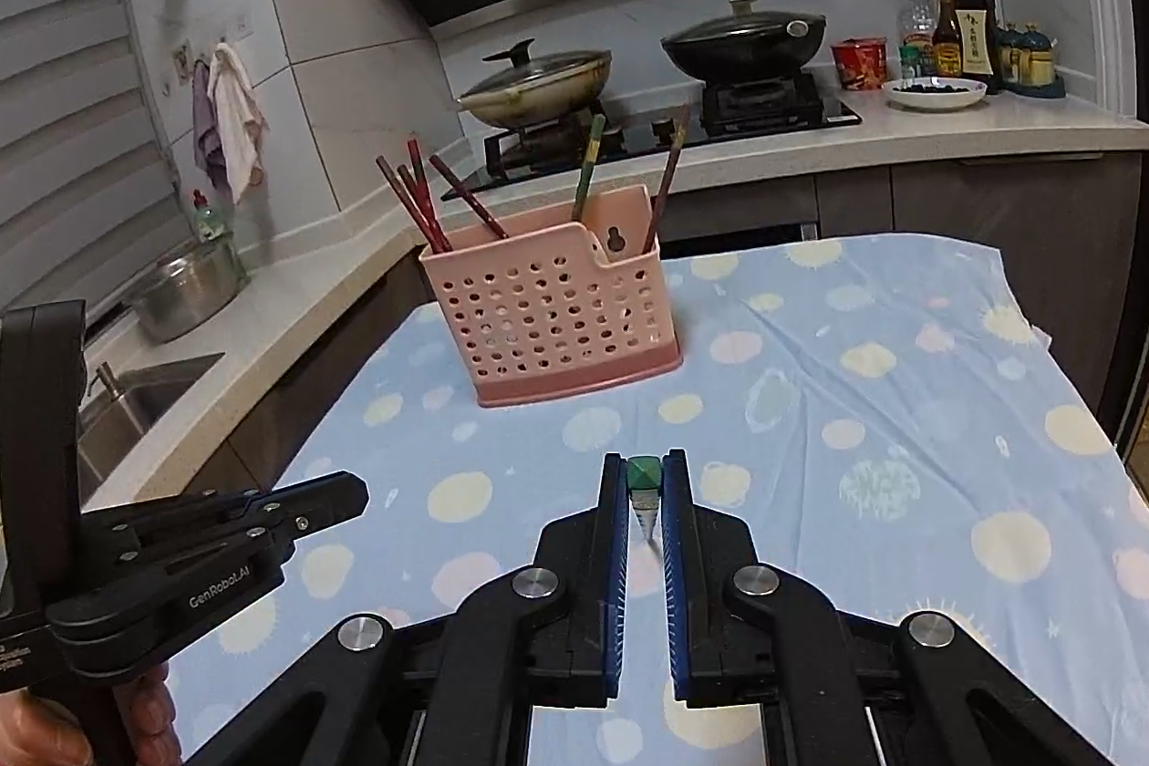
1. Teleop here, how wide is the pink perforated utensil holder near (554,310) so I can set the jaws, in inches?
About 7 inches across.
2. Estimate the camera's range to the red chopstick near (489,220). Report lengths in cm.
Approximately 46 centimeters.
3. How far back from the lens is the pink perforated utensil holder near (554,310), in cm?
44 centimeters from the camera.
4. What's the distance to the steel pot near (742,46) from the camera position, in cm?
Estimated at 87 centimeters.
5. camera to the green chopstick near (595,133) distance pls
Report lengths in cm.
Maybe 43 centimeters.
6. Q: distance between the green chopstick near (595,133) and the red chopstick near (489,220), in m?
Close to 0.11 meters.
